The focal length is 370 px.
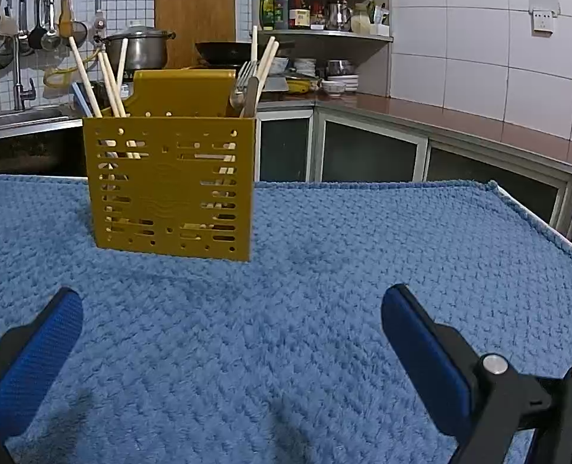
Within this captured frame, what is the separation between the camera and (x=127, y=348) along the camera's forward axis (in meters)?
0.216

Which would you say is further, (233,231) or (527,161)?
(527,161)

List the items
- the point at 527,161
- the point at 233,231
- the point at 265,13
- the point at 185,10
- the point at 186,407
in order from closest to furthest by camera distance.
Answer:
the point at 186,407 → the point at 233,231 → the point at 527,161 → the point at 185,10 → the point at 265,13

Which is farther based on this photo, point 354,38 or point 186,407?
point 354,38

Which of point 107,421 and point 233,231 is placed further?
point 233,231

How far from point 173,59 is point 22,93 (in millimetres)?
727

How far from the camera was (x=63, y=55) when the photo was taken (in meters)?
1.208

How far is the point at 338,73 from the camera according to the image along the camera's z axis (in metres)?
1.819

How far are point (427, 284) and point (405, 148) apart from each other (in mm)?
940

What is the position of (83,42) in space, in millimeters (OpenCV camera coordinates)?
(-871, -815, 1253)

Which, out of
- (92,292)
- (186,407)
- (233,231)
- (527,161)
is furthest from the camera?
(527,161)

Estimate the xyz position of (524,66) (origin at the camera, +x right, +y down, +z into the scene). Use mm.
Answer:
(1031, -624, 1166)

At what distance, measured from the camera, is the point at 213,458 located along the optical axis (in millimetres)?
158

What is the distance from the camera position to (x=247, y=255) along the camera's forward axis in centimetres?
33.1

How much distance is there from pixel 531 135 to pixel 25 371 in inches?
56.19

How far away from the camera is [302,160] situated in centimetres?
152.7

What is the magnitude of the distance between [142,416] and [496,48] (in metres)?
1.697

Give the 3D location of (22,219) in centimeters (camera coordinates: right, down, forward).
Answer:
(-30.7, -0.5, 35.0)

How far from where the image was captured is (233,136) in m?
0.283

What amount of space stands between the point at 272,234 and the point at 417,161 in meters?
0.888

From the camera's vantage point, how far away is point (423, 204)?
48.1 centimetres

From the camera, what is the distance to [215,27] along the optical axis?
62.25 inches

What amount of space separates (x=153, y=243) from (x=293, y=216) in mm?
166
